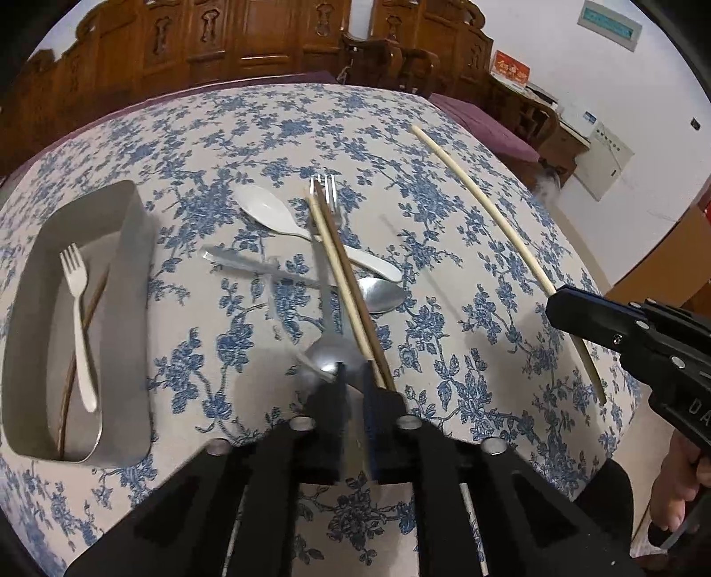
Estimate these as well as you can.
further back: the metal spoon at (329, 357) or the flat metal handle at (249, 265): the flat metal handle
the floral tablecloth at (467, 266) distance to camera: 23.5 cm
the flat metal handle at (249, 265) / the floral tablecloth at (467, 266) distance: 18.7 cm
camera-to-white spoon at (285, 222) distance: 21.5 cm
